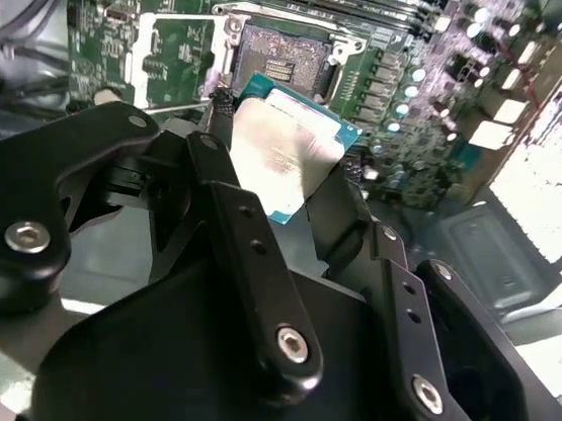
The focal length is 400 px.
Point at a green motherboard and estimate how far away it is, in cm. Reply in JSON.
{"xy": [386, 28], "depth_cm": 25.9}
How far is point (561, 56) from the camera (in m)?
0.241
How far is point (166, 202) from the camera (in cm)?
10.8
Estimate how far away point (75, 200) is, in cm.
8.8
